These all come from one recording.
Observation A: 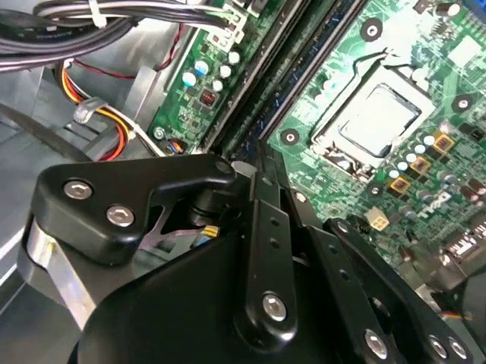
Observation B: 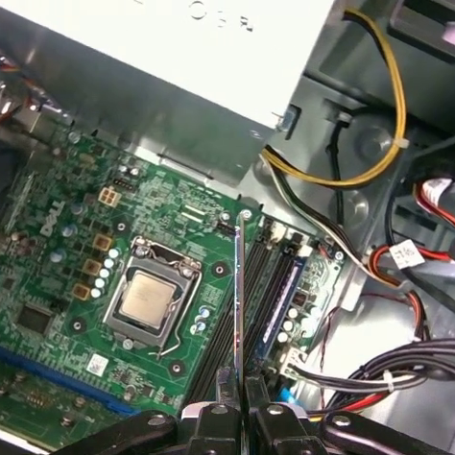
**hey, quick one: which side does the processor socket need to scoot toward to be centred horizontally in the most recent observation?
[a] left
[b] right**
[b] right

